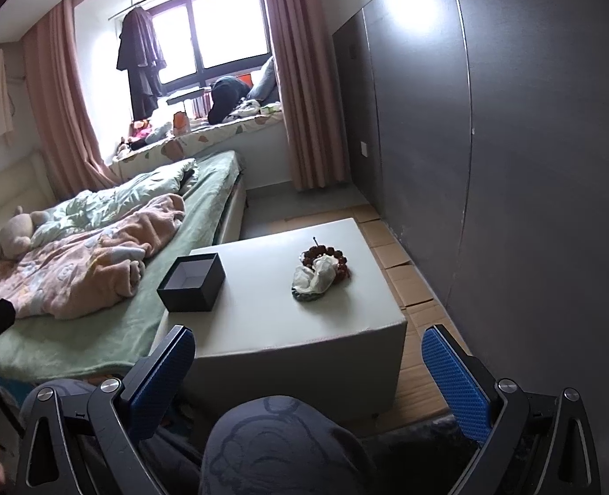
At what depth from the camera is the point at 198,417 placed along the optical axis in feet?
1.549

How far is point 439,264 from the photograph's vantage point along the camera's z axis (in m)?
0.904

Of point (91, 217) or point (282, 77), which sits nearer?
point (91, 217)

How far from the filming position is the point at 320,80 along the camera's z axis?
157.2 cm

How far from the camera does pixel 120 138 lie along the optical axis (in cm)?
202.7

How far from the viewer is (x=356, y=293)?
0.451 metres

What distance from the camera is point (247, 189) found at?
6.741 feet

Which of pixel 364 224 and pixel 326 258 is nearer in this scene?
pixel 326 258

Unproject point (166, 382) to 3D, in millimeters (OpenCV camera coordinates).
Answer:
(-49, 48, 80)

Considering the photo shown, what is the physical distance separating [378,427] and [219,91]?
2.373 m

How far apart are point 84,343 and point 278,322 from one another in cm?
45.6

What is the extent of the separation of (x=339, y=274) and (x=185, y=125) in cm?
194.5

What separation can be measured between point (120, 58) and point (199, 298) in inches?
92.56

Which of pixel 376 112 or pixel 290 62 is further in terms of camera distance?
pixel 290 62

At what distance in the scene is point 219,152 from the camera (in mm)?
1798

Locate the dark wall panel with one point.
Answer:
(409,14)

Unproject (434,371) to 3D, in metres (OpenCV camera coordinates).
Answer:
(0.052, 0.050, 0.092)

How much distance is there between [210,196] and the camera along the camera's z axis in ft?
3.500
